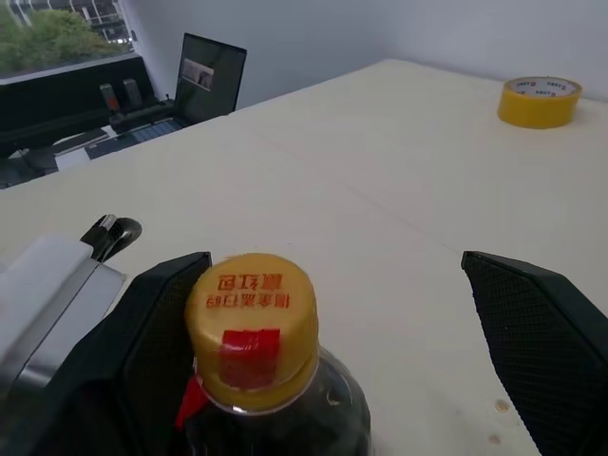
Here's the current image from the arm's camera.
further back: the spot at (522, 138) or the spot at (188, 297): The spot at (522, 138).
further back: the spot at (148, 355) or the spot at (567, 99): The spot at (567, 99).
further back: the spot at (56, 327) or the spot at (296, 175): The spot at (296, 175).
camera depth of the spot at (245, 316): 7.7 centimeters.
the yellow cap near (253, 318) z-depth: 7.6 centimeters.
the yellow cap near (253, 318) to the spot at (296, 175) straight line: 36.5 centimeters.
